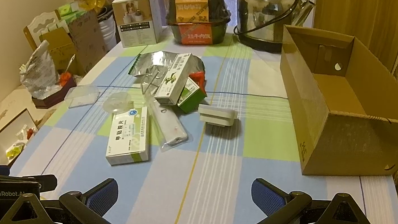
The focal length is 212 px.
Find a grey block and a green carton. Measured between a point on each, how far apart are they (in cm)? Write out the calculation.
Grey block: pixel (219, 116), depth ~ 34.1 cm
Green carton: pixel (190, 95), depth ~ 40.3 cm
Offset in the image plane ~ 6.3 cm
Depth offset = 40.3 - 34.1 = 6.2 cm
Total distance = sqrt(offset in the image plane**2 + depth offset**2) = sqrt(6.3**2 + 6.2**2) = 8.8 cm
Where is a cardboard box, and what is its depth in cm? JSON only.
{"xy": [341, 115], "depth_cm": 19.9}
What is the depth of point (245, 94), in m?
0.450
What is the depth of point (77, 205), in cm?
7.5
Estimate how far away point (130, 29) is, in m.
0.657
